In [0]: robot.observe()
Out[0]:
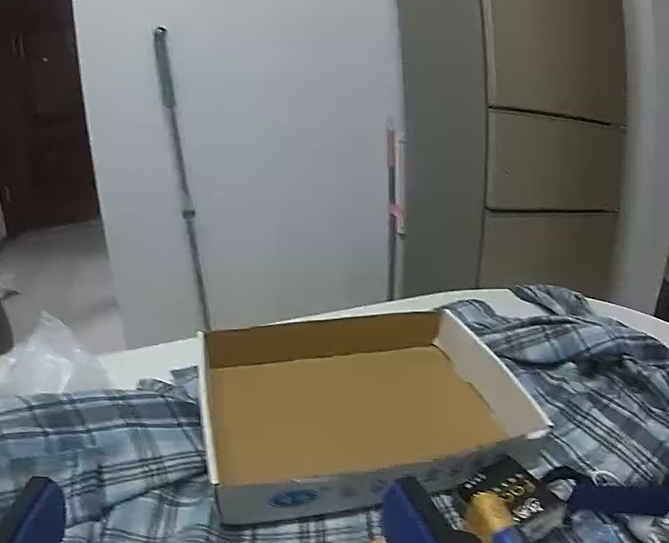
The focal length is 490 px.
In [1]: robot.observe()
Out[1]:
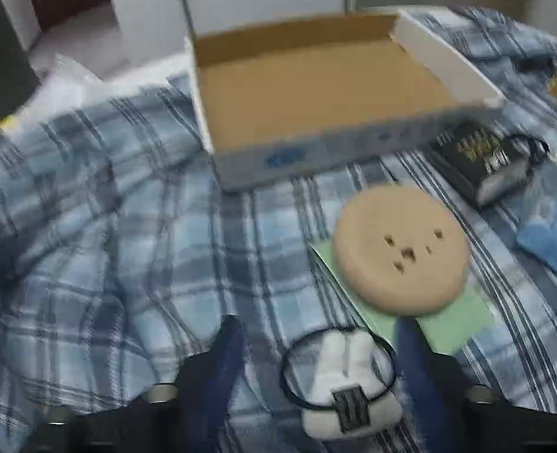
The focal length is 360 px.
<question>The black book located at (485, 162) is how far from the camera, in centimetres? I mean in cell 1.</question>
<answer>~21.0 cm.</answer>
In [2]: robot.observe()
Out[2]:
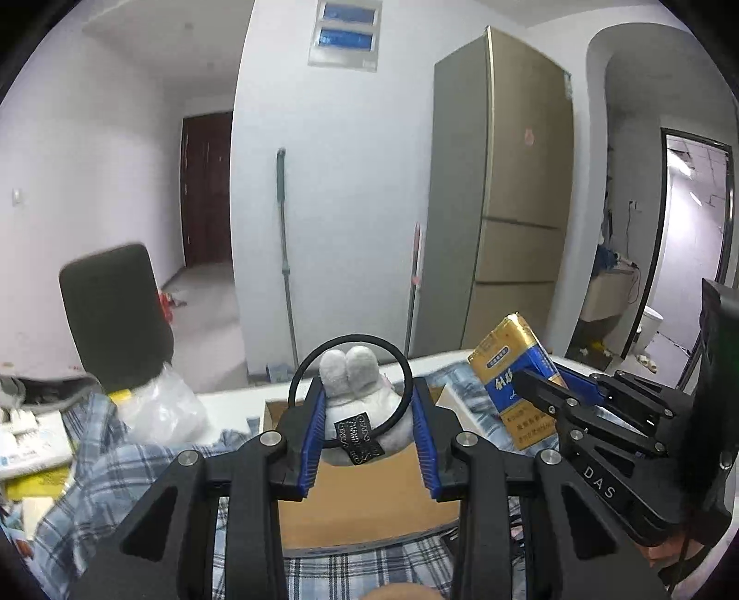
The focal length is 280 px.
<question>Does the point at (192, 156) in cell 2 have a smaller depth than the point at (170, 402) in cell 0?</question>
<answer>No.</answer>
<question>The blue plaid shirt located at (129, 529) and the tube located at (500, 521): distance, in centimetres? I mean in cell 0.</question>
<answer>~22.0 cm.</answer>
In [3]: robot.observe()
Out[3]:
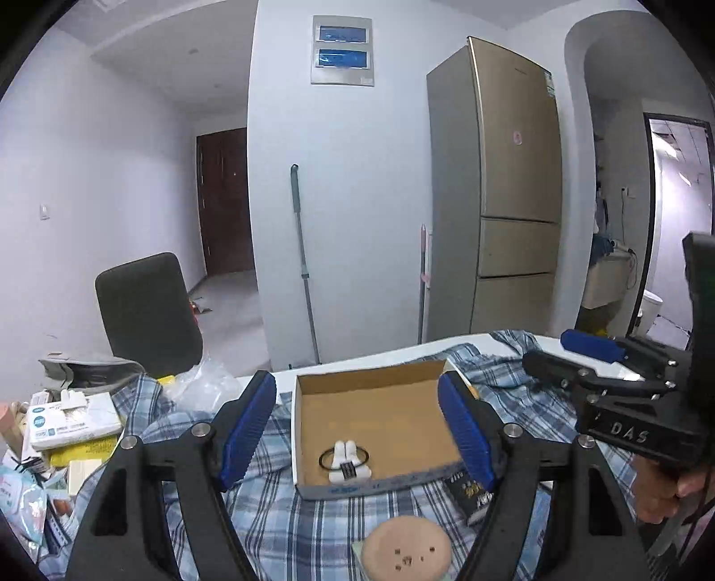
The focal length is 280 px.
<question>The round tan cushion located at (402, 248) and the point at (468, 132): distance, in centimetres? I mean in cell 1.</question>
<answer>~11.8 cm.</answer>
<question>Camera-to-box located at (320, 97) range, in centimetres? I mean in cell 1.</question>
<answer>~30.9 cm.</answer>
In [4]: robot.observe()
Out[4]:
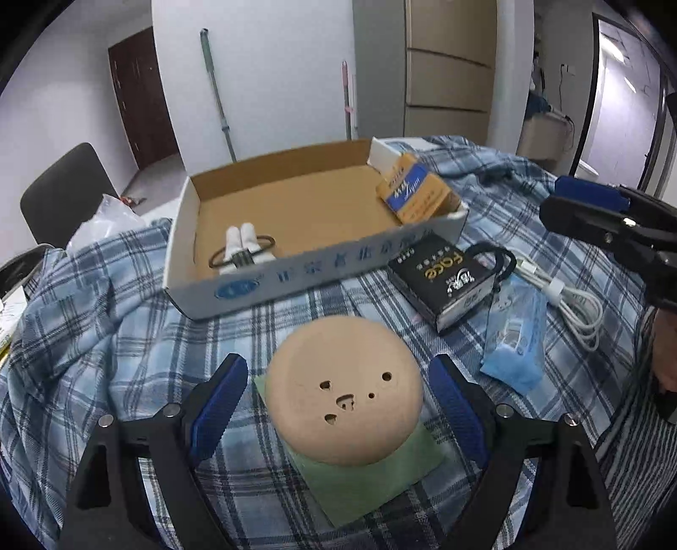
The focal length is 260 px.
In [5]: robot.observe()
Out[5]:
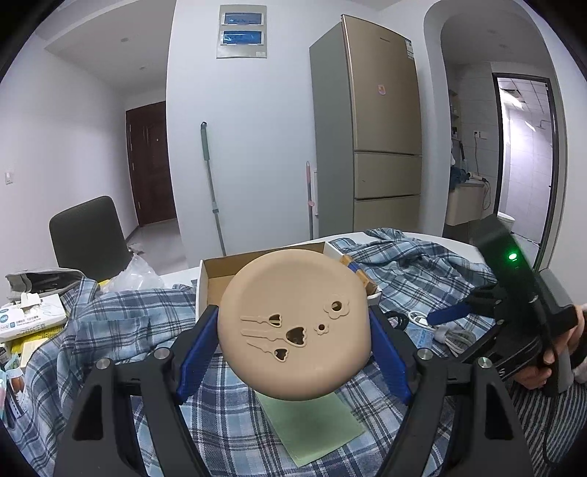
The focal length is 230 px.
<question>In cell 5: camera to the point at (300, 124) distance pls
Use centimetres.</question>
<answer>~132.8 cm.</answer>
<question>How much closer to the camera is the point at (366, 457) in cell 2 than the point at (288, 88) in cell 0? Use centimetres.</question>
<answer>126.5 cm.</answer>
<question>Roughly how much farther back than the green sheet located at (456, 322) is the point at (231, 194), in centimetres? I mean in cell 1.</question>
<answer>~7.5 cm.</answer>
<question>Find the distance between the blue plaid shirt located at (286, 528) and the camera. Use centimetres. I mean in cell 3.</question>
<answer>~19.3 cm.</answer>
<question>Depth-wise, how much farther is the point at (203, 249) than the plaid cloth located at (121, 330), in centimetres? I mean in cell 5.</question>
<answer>~118.8 cm.</answer>
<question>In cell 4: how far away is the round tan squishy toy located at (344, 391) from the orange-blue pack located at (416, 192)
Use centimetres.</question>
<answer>~18.0 cm.</answer>
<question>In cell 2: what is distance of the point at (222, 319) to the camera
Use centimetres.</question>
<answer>~217.7 cm.</answer>
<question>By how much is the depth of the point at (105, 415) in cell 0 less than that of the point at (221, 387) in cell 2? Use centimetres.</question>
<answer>114.2 cm.</answer>
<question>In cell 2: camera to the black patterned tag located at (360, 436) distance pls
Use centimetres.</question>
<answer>~9.9 cm.</answer>
